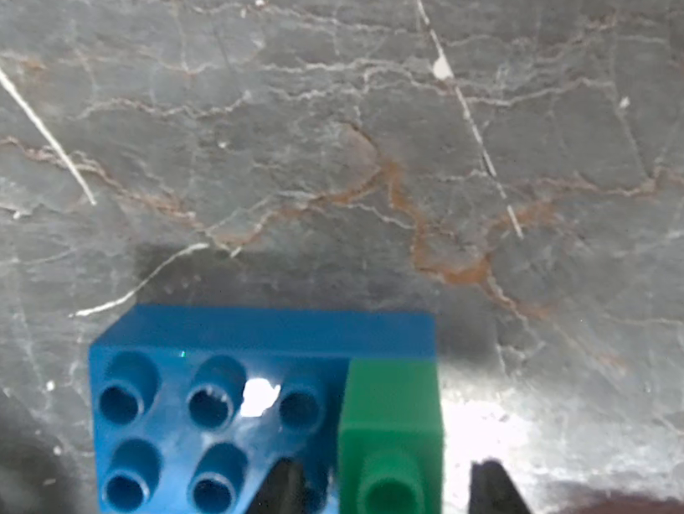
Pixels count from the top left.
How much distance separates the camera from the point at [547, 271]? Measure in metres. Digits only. 0.110
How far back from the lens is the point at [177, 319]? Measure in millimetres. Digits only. 115
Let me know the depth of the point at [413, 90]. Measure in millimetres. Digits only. 102
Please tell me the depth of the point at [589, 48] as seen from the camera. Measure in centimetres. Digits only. 9.6
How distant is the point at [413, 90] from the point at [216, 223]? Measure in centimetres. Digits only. 4.6
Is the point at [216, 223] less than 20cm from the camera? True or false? True.
